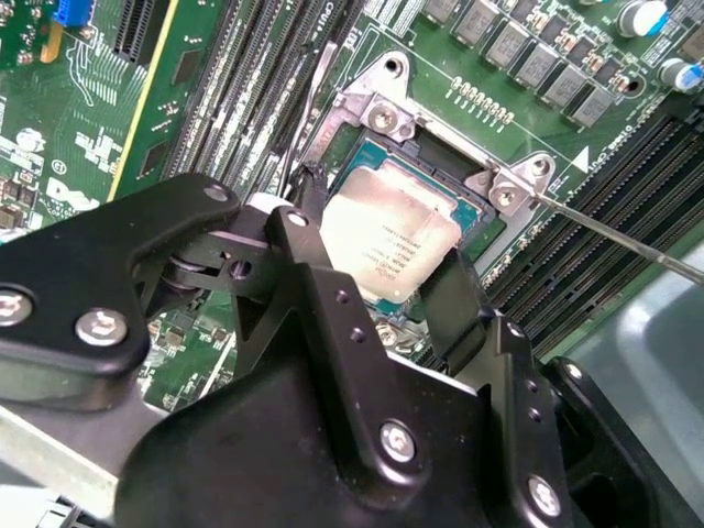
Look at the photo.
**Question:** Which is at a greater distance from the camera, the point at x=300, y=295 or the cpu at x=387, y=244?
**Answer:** It's the cpu at x=387, y=244.

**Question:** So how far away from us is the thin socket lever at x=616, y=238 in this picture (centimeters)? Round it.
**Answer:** Roughly 14 centimeters.

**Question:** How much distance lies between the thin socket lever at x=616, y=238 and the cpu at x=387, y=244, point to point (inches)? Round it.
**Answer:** Around 3 inches, point to point.

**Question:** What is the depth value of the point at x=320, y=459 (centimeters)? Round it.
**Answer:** Looks like 6 centimeters.

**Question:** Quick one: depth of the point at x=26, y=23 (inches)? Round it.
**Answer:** About 4 inches from the camera.

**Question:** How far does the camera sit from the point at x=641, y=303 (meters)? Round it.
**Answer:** Estimated at 0.16 meters.

